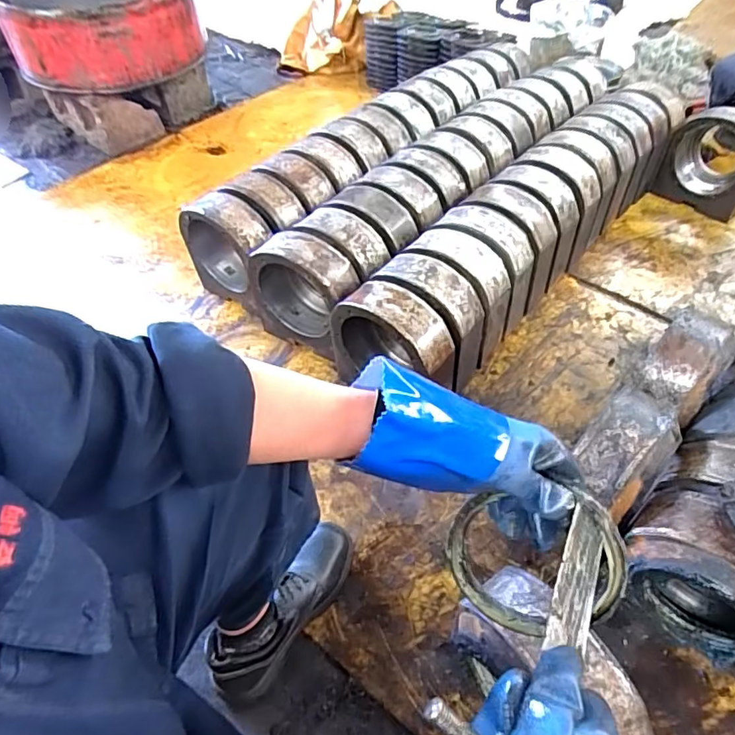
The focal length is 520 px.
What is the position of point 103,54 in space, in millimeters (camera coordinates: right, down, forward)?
(-701, -836, 1531)

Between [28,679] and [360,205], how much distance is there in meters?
0.987

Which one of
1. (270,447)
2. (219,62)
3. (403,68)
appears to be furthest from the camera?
(219,62)

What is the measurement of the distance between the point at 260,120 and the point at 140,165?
419 mm

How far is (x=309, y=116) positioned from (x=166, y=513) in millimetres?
1741

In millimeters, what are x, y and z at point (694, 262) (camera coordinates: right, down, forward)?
(830, -265, 1279)

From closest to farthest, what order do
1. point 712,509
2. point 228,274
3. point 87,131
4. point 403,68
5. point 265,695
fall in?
point 712,509
point 265,695
point 228,274
point 87,131
point 403,68

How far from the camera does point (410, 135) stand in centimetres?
137.3

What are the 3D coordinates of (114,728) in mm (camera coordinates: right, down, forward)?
(-148, 213, 306)

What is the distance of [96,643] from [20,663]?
0.132ft

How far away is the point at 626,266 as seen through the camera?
4.238ft

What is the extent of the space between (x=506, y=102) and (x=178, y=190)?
95.1 centimetres

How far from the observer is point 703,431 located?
0.724 m

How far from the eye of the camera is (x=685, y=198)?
4.759 feet

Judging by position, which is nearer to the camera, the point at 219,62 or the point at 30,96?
the point at 30,96

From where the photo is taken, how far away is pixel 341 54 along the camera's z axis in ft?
6.758

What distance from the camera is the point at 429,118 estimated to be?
4.651 feet

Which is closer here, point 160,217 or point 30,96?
point 160,217

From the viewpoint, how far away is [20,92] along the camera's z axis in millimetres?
1834

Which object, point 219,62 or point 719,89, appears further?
point 219,62

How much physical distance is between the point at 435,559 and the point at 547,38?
6.496ft

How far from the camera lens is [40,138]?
1806mm

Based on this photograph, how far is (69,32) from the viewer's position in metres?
1.482
